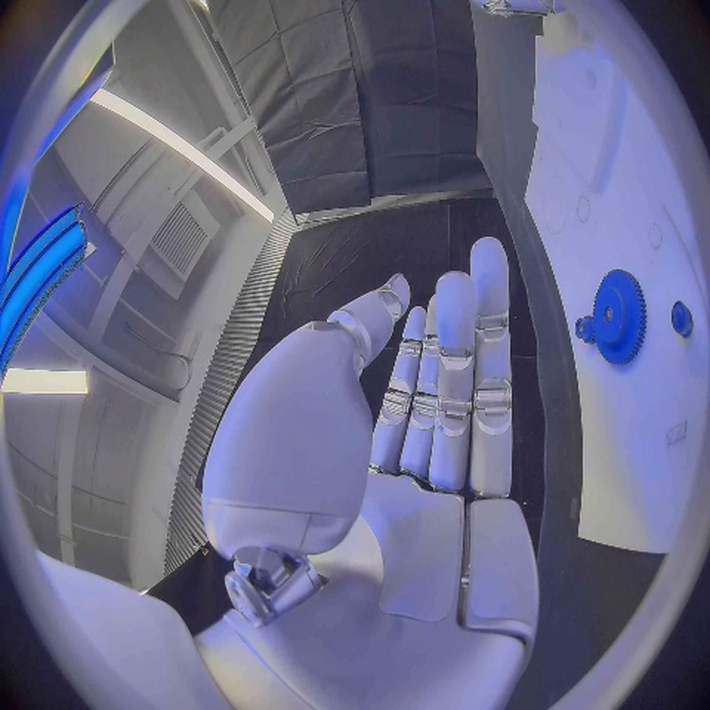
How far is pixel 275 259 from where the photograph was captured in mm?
1473

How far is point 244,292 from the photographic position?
4.788 feet

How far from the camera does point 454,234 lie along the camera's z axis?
0.92 metres

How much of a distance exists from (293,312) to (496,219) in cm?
122.9

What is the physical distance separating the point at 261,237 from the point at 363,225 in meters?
1.23

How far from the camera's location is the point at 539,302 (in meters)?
0.22

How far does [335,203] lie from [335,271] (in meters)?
0.50

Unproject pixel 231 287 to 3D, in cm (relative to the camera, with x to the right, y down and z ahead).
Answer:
(-112.9, -48.5, 155.1)

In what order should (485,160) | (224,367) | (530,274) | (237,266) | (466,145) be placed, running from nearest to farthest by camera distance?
(530,274) → (485,160) → (466,145) → (224,367) → (237,266)

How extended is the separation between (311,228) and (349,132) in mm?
698

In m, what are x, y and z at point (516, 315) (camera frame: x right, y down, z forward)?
(0.633, -0.128, 0.657)

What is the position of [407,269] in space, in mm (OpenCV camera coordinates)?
(237, -334, 933)

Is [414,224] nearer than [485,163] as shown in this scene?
No

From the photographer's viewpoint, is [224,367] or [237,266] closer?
[224,367]

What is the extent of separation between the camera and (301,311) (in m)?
1.09

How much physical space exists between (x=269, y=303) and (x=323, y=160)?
822mm

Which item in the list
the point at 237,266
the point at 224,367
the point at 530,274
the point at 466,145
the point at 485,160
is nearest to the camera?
the point at 530,274

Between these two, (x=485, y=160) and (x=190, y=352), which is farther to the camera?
(x=190, y=352)

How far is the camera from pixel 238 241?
188.2cm

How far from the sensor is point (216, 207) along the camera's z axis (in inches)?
70.05

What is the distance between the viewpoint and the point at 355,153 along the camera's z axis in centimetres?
97.9

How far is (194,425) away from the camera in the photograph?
103.0 centimetres

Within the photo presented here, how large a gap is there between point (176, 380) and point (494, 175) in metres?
2.07
